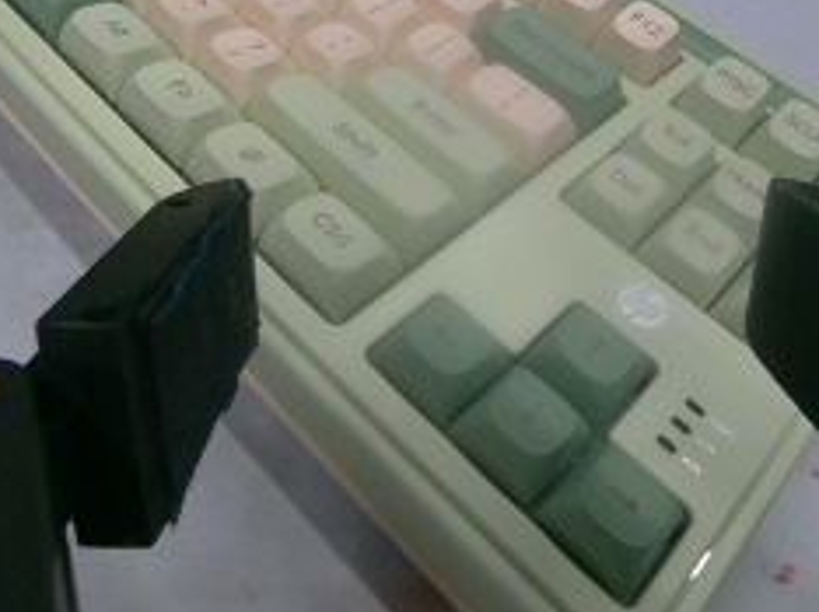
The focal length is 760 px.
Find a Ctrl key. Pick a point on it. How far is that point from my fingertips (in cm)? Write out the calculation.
Where the fingertips would meet: at (503, 250), depth ≈ 11.2 cm
Ctrl key: at (323, 250), depth ≈ 13.8 cm
Forward = object depth − fingertip depth = 13.8 − 11.2 = 2.6 cm
Right of the fingertips ≈ -3.0 cm
Down from the fingertips ≈ 0.1 cm
Straight-line distance = √(forward² + right² + down²) = √(2.6² + (-3.0)² + 0.1²) = 4.0 cm
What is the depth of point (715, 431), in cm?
13.5
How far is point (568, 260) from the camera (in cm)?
15.4
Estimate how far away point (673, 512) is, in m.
0.121
